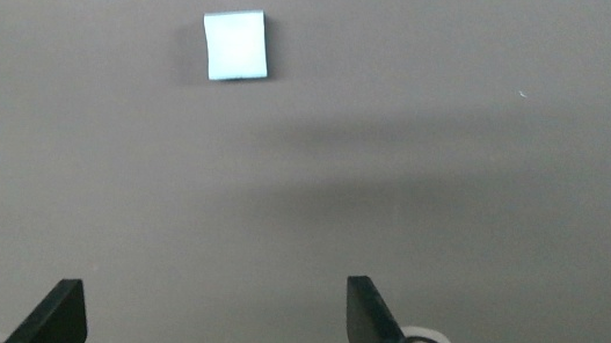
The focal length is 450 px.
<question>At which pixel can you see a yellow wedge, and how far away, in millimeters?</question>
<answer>I don't see the yellow wedge anywhere in the frame.</answer>
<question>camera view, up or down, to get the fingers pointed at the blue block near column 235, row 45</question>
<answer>up</answer>
